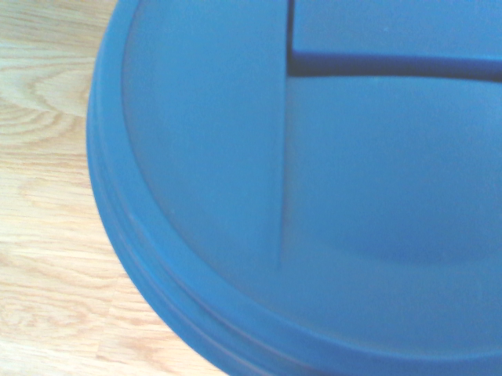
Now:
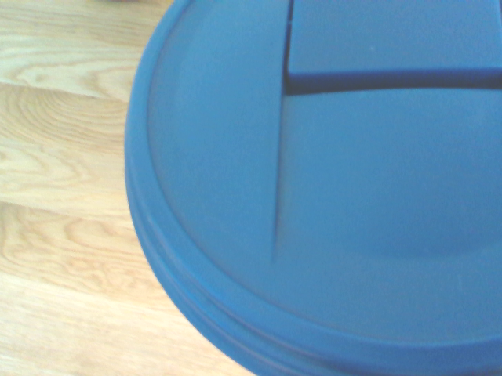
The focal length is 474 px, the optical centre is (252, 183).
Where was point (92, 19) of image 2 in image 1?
out of view
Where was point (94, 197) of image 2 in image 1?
out of view
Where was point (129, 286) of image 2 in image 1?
[29, 324]
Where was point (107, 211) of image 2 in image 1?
[2, 237]
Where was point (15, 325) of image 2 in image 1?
out of view
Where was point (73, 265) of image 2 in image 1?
out of view
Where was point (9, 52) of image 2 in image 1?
out of view
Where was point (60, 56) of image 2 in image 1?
out of view
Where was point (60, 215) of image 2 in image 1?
out of view
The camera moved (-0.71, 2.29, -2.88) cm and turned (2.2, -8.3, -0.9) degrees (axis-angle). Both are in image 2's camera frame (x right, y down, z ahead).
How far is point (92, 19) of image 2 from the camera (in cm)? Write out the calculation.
Match in image 1: out of view, so can't triangulate
Depth by eye ≈ 42.0 cm
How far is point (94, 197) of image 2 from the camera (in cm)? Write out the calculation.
Match in image 1: out of view, so can't triangulate
Depth by eye ≈ 35.1 cm
